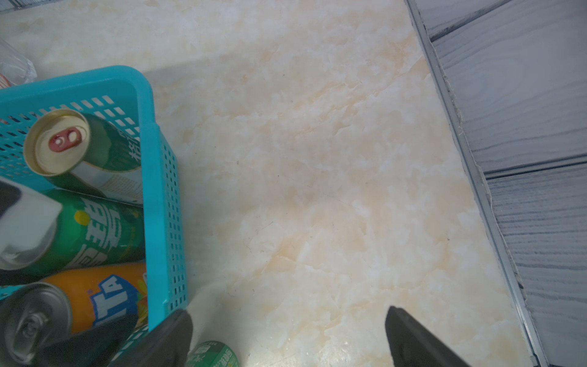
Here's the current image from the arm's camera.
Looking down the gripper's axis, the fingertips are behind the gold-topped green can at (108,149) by 10.7 cm.
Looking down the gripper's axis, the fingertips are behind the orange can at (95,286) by 5.1 cm.
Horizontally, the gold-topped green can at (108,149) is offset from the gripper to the left.
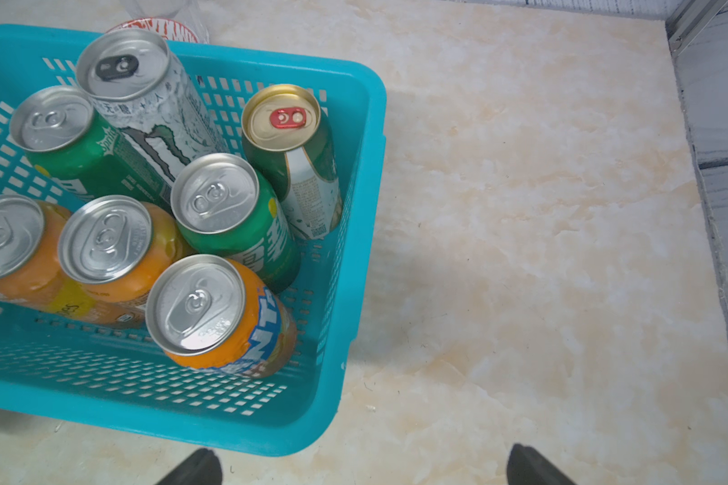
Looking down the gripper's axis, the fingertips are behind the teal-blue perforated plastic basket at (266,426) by 4.7 cm.
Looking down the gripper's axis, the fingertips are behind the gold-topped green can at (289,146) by 15.0 cm.
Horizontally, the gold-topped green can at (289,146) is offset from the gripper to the left.
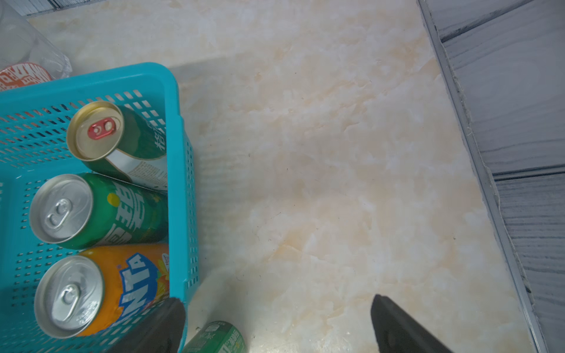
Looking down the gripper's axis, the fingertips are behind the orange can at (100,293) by 3.5 cm.
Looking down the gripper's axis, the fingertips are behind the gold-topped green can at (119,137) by 10.7 cm.
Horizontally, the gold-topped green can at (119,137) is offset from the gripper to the left.
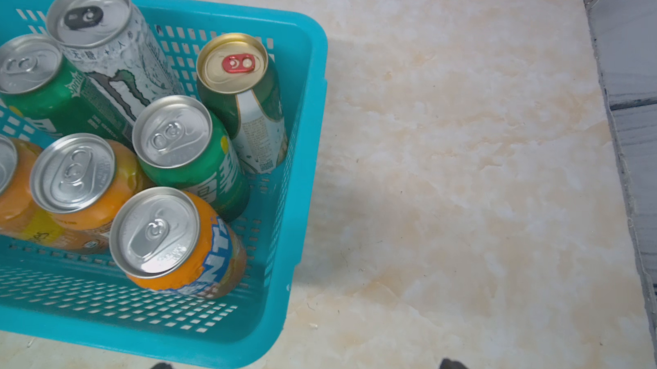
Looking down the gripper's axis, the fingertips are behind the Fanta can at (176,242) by 7.6 cm.
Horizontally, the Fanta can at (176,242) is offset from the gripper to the left.
